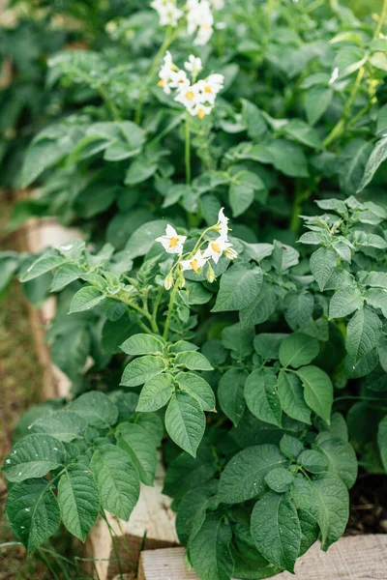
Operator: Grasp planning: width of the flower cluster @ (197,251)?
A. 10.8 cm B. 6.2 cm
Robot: B. 6.2 cm
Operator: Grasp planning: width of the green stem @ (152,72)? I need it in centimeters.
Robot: 0.6 cm
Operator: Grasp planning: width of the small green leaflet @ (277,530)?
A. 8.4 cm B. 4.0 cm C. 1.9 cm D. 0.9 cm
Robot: B. 4.0 cm
